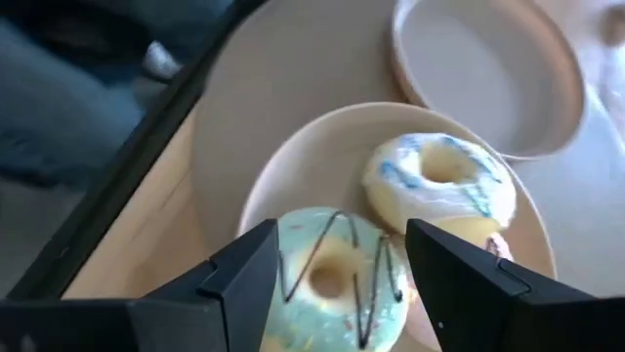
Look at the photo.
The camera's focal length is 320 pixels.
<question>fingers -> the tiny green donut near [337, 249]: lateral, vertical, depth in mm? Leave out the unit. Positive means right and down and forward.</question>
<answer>(-1, +26, +28)</answer>
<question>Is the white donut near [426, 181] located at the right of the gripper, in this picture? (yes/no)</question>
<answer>yes</answer>
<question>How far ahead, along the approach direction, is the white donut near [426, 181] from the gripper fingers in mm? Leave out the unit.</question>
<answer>60</answer>
